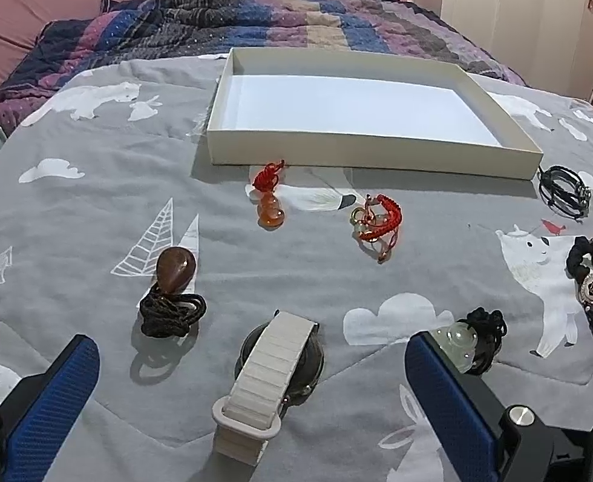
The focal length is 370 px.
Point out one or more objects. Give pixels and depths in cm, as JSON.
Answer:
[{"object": "pink headboard cushion", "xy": [7, 23], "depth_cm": 106.9}]

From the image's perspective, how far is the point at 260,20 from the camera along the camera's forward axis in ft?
4.738

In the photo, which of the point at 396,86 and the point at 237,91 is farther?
the point at 396,86

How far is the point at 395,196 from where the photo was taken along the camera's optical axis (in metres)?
0.296

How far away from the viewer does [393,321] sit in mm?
215

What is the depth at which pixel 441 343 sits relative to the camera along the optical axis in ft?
0.662

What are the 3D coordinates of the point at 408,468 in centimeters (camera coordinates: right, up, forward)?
(5.8, -11.1, 15.4)

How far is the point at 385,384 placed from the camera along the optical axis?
0.613 feet

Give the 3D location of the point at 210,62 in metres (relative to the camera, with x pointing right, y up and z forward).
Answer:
(-0.120, 0.261, 0.492)

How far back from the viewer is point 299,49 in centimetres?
45.8

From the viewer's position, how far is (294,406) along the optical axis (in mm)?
176

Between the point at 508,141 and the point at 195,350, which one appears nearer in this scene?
the point at 195,350

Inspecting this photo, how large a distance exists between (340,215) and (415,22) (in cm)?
195.1

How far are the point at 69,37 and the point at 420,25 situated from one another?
1.700 metres

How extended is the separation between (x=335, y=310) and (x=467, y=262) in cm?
10.9

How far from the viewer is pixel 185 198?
279mm

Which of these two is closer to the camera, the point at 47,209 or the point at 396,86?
the point at 47,209

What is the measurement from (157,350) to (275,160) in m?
0.187
